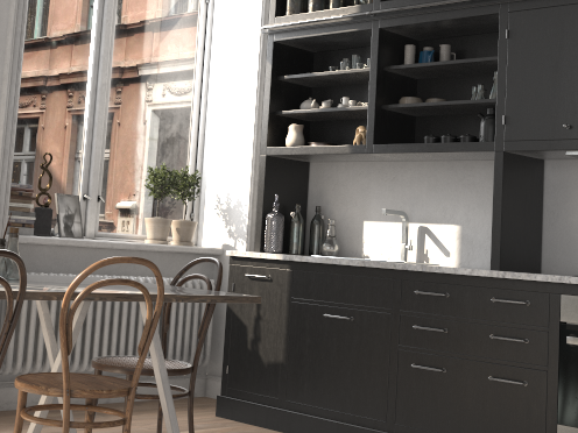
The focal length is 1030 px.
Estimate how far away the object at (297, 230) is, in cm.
628.8
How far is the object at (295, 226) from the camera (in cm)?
616.5
